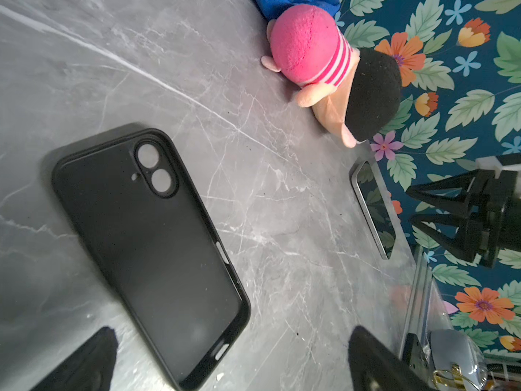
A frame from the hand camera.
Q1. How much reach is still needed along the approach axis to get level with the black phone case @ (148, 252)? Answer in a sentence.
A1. The fingertips would draw even with the black phone case after a forward move of 2.6 in.

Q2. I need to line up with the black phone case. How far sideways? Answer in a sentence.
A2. Seen from the wrist camera, the black phone case is offset from the fingertips by 2.1 in to the left.

